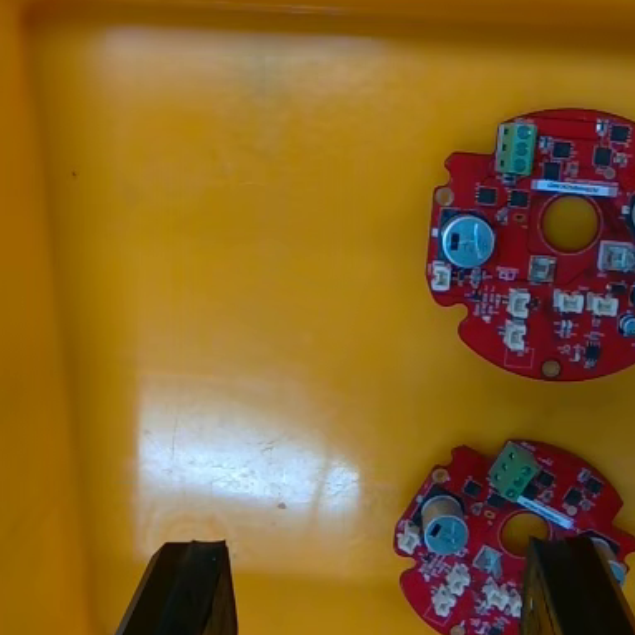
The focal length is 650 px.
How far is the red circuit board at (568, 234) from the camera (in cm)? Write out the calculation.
Real span ≈ 9.1 cm
Endpoints: (552, 378), (582, 109)
Span in pixels = √((582 − 552)² + (378 − 109)²) = 271 px
Depth = focal length × real span ÷ span in pixels = 650 × 9.1 ÷ 271 = 21.8 cm
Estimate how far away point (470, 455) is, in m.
0.249
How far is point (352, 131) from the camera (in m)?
0.218
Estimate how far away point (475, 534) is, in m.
0.253
